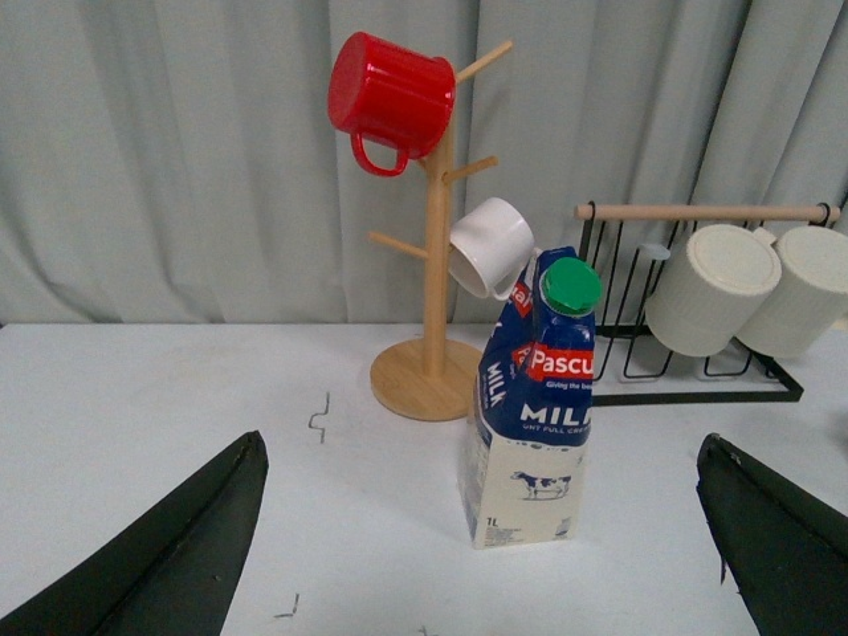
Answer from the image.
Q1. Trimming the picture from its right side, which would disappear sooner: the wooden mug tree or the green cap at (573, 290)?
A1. the green cap

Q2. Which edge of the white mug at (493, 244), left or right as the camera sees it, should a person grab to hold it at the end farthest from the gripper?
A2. right

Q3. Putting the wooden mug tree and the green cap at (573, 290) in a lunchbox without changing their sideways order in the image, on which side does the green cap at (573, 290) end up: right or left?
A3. right

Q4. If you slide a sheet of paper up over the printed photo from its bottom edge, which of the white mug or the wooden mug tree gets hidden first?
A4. the wooden mug tree

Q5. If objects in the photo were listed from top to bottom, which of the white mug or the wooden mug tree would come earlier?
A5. the white mug

